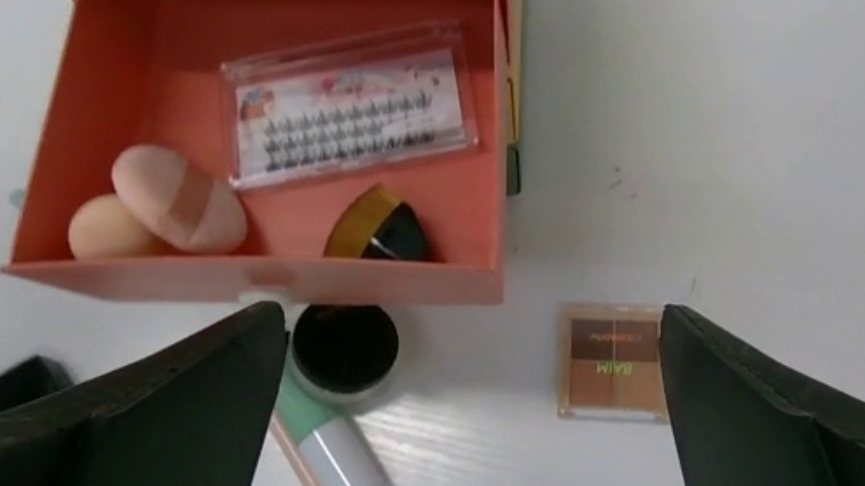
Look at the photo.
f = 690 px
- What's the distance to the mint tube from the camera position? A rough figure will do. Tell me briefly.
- It's about 39 centimetres away.
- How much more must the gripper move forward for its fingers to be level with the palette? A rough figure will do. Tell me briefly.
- The palette: 13 centimetres.
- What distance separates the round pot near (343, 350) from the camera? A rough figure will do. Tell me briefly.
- Roughly 40 centimetres from the viewpoint.
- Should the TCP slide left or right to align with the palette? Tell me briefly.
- My answer: right.
